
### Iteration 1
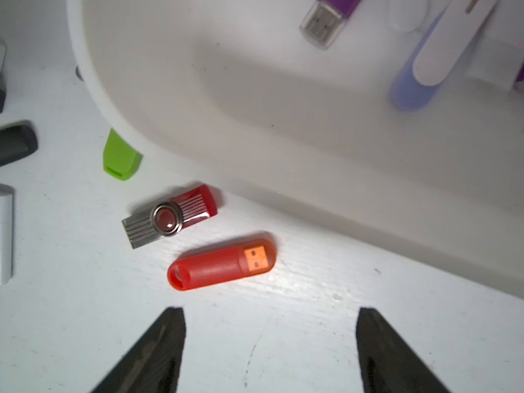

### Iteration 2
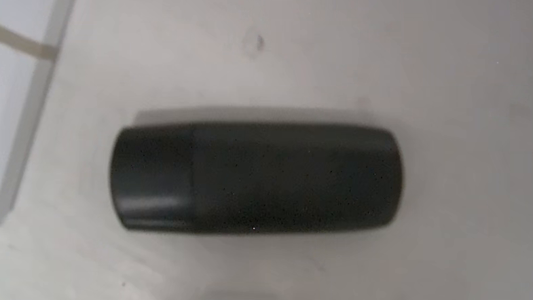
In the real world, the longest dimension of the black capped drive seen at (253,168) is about 5 centimetres.
